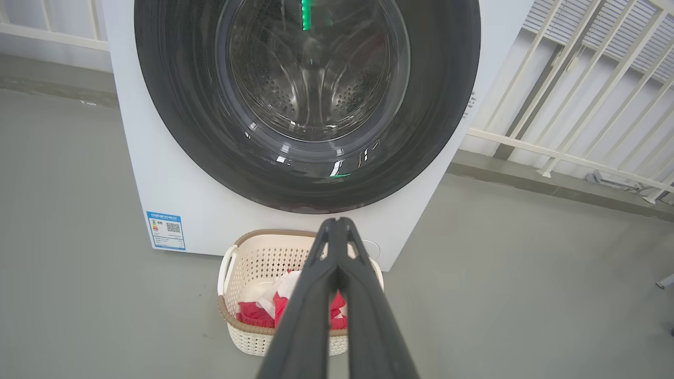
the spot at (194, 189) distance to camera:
0.515 m
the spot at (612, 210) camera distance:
1.580 m
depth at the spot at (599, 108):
1.302 m
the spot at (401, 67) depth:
0.414 m
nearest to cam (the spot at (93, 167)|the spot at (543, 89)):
the spot at (93, 167)
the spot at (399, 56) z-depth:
0.408 m
